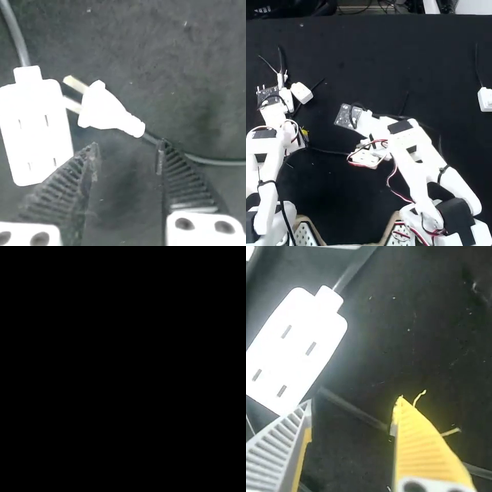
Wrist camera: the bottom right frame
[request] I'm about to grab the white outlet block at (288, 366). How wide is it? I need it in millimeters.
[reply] The width across the white outlet block at (288, 366) works out to 30 mm.
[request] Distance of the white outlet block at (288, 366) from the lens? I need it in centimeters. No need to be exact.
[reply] Measured from the camera, the white outlet block at (288, 366) is 11 cm away.
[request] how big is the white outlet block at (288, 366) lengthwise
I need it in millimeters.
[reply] Tip to tip, the white outlet block at (288, 366) measures about 58 mm.
